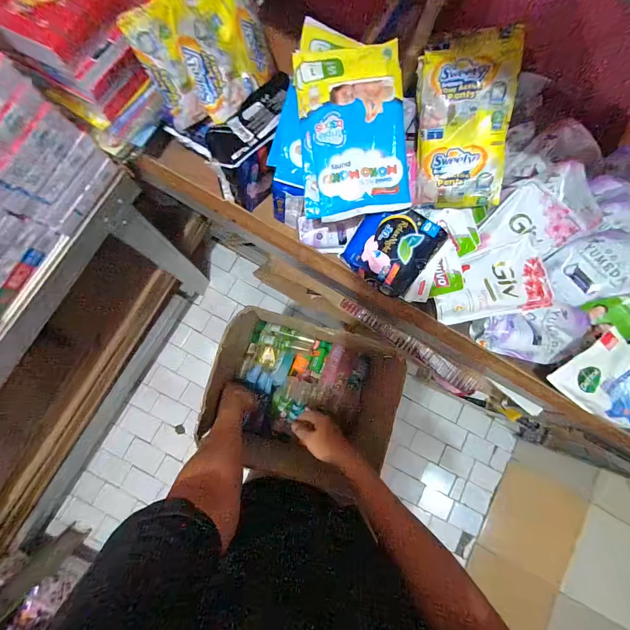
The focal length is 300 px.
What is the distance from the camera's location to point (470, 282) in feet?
1.799

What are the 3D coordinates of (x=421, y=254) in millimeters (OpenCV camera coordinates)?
(166, -94, 475)

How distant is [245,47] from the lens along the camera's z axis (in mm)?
481

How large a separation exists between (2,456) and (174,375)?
538 millimetres

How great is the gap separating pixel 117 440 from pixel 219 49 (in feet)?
4.429

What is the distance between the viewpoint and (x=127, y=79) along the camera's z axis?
51.3 centimetres

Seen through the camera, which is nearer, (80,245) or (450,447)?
(80,245)

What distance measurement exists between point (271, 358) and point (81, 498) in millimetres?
1027

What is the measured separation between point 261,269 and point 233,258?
0.340 metres

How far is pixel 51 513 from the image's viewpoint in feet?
3.675

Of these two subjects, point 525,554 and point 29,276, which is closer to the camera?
point 29,276

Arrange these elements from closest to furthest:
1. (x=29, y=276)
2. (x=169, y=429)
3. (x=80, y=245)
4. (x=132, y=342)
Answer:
(x=29, y=276) → (x=80, y=245) → (x=132, y=342) → (x=169, y=429)

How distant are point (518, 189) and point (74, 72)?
0.721m

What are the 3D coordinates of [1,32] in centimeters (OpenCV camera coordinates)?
(-43.1, -38.8, 41.9)

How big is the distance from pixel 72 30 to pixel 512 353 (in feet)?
2.900

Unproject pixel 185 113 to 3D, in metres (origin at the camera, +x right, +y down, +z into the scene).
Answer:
(-0.213, -0.333, 0.503)

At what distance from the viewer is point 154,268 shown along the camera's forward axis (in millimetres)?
988

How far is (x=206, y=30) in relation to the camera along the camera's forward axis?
0.430m

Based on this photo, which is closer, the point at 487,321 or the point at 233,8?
the point at 233,8

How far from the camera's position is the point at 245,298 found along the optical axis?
1371 millimetres

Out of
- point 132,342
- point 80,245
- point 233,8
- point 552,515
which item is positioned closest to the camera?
point 233,8

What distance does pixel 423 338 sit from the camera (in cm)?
71.6

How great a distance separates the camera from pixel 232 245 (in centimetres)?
116.8
